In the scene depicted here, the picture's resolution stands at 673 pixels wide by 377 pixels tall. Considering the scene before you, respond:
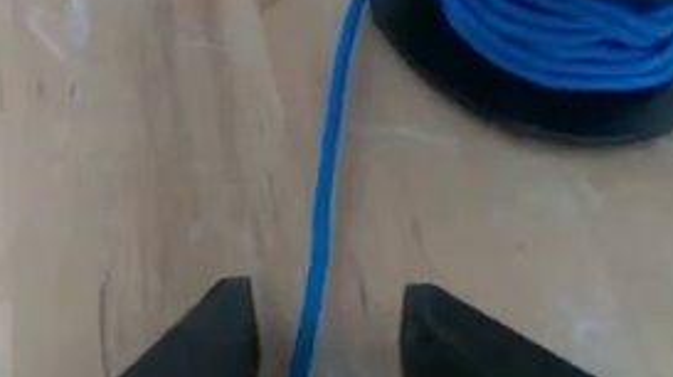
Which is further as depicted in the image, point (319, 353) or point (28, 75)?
point (28, 75)

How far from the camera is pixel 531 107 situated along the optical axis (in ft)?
0.434

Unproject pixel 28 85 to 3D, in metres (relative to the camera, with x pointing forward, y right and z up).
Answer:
(0.126, -0.051, 0.017)

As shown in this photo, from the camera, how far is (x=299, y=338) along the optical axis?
0.108 metres

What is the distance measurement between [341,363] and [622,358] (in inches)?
1.59

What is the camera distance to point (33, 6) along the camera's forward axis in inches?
5.31

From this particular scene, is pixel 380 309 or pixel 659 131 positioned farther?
pixel 659 131

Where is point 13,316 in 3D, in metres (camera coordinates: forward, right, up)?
(0.106, -0.045, -0.018)

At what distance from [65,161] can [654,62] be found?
96mm

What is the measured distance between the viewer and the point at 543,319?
0.381 feet

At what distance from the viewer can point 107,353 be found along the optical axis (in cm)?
10.3

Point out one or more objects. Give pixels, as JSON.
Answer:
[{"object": "blue cord", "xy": [319, 232]}]

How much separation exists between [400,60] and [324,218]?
36 mm

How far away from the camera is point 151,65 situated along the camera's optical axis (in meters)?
0.130

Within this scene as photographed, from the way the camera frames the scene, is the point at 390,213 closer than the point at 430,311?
No

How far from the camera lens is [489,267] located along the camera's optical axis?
11.9 centimetres

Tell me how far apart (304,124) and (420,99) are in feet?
0.068

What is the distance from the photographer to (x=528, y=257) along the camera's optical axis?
12.2 centimetres
